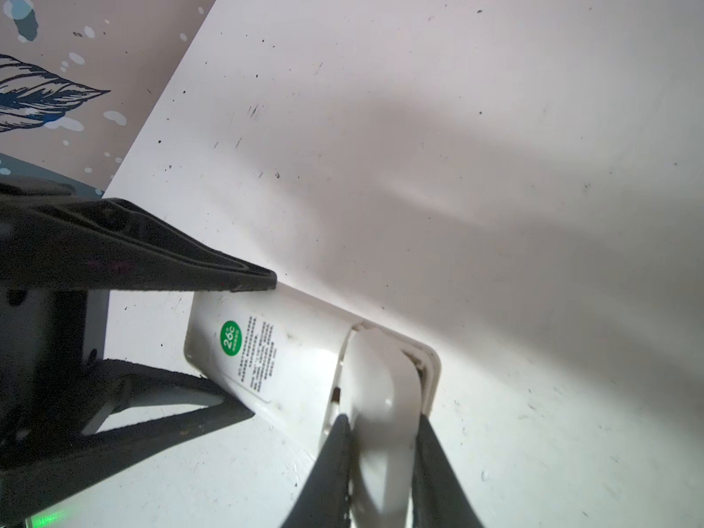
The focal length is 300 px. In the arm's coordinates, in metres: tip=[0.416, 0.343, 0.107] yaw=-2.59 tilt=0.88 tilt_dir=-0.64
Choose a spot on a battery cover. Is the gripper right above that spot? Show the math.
Battery cover: pixel (382, 374)
Spot straight below the gripper: (379, 429)
Error right in the picture ≈ 0.007 m
Error up in the picture ≈ 0.015 m
Picture right, in the arm's axes = (cos(yaw), sin(yaw)) = (cos(-2.59), sin(-2.59)) = (-0.852, -0.524)
Picture up, in the arm's axes = (-sin(yaw), cos(yaw)) = (0.524, -0.852)
Move = error right * picture right + error up * picture up = 0.007 * (-0.852, -0.524) + 0.015 * (0.524, -0.852) = (0.002, -0.016) m
Target = tip + move = (0.416, 0.343) + (0.002, -0.016) = (0.418, 0.327) m
Distance to move = sqrt(0.002^2 + (-0.016)^2) = 0.016 m
Lined up (within 0.02 m)? 0.016 < 0.02, so yes
